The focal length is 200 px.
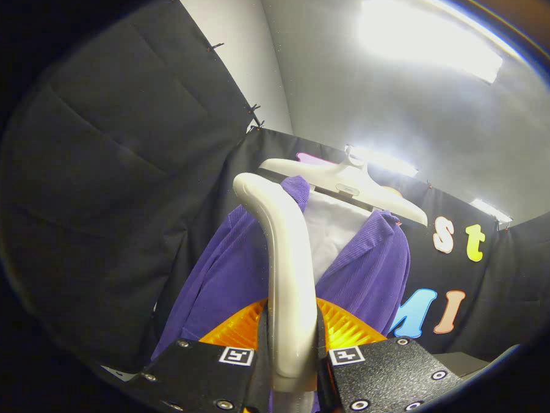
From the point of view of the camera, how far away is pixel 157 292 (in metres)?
0.664

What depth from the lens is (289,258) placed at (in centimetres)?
11.9

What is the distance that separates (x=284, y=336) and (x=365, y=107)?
2.860 meters

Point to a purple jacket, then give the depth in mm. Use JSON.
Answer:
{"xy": [365, 272], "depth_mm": 265}

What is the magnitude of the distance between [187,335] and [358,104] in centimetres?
292.8

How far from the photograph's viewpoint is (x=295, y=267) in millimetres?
114

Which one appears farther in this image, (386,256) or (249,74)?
(249,74)

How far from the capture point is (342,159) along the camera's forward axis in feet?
3.314

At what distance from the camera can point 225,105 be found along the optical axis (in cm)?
104.8

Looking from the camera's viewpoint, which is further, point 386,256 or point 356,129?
point 356,129

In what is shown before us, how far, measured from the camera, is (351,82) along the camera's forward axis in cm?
189.3

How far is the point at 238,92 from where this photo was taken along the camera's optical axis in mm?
1134

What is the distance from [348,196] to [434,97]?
2.361 meters

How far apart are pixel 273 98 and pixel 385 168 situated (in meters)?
1.985

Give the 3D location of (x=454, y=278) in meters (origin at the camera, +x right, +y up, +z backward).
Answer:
(0.870, -0.401, -0.615)

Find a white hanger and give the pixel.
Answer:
(346,189)

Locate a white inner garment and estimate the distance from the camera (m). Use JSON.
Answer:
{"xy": [331, 228], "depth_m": 0.330}

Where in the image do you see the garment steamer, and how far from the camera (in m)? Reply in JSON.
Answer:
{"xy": [286, 272], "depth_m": 0.113}

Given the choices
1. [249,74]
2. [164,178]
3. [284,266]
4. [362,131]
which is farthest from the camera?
[362,131]

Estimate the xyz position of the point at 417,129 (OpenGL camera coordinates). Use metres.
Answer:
(1.811, 1.184, -1.929)

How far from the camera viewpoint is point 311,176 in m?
0.399

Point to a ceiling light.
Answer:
(425, 36)
